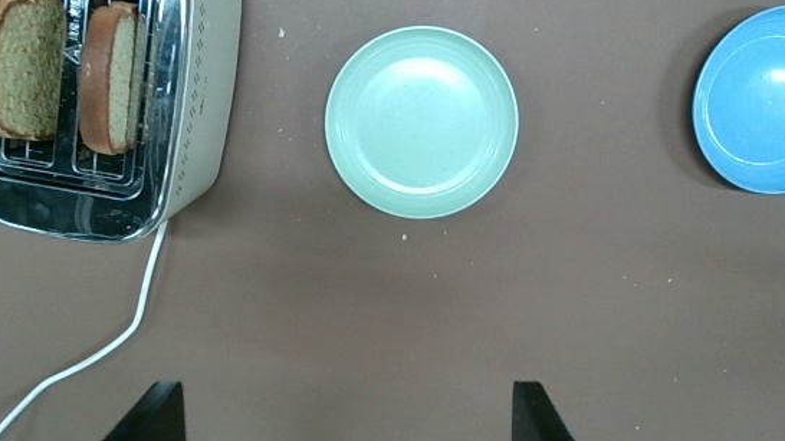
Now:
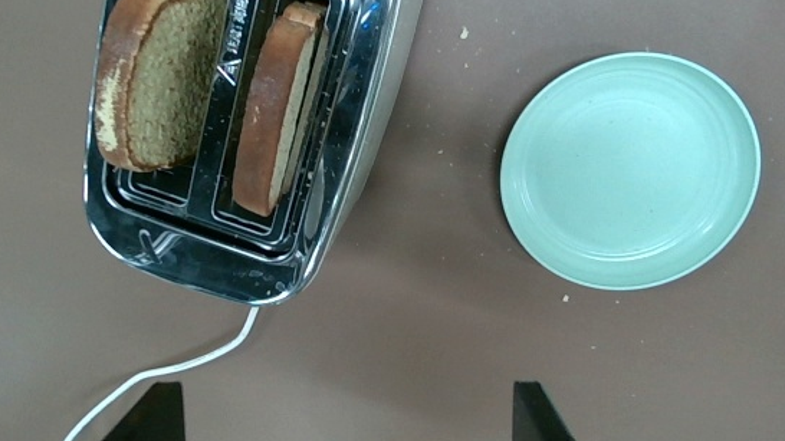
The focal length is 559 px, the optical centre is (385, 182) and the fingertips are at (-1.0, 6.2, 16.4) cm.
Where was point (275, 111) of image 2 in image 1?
[102, 65]
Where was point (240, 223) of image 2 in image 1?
[97, 174]
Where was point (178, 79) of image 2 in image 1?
[34, 66]
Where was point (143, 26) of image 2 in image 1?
out of view
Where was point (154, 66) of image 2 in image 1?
[10, 51]
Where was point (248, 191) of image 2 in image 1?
[92, 133]
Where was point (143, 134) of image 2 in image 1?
[7, 104]
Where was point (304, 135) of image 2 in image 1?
[137, 97]
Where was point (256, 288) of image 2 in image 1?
[118, 225]
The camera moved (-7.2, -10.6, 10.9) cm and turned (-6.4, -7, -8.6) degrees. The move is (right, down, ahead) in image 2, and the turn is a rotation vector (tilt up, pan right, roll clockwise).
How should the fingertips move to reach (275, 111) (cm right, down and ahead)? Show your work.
Same point in image 1: (102, 65)
Lens distortion: small
With the camera's turn undone = (102, 65) rotated by (6.4, 7, 8.6) degrees = (200, -30)
Shift in y = -30 - 111 = -141 px
Pixels from centre = -30 - 182 = -212 px
Depth = (focal length * move down - pixels from centre * move ahead) / shift = (559 * (-10.6) - (-212) * 10.9) / (-141) = (-5925.4 - (-2310.8)) / (-141) = -3614.6 / (-141) = 25.6 cm
Right of the camera = (x - centre x) * depth / focal length = (275 - 385) * 25.6 / 559 = -5.0 cm
Down from the camera = (y - centre y) * depth / focal length = (111 - 182) * 25.6 / 559 = -3.3 cm
From the fingertips = (right, down, depth) - fingertips = (-5.0, -3.3, 25.6) - (-1.0, 6.2, 16.4) = (-4.0, -9.5, 9.2) cm
Would the fingertips close on that exact spot? no
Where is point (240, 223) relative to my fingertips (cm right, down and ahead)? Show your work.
Same point in image 1: (97, 174)
Lens distortion: small
With the camera's turn undone = (97, 174) rotated by (6.4, 7, 8.6) degrees = (184, 77)
Shift in y = 77 - 223 = -146 px
Pixels from centre = 77 - 182 = -105 px
Depth = (focal length * move down - pixels from centre * move ahead) / shift = (559 * (-10.6) - (-105) * 10.9) / (-146) = (-5925.4 - (-1144.5)) / (-146) = -4780.9 / (-146) = 32.7 cm
Right of the camera = (x - centre x) * depth / focal length = (240 - 385) * 32.7 / 559 = -8.5 cm
Down from the camera = (y - centre y) * depth / focal length = (223 - 182) * 32.7 / 559 = 2.4 cm
From the fingertips = (right, down, depth) - fingertips = (-8.5, 2.4, 32.7) - (-1.0, 6.2, 16.4) = (-7.5, -3.8, 16.3) cm
Would the fingertips close on that exact spot? no
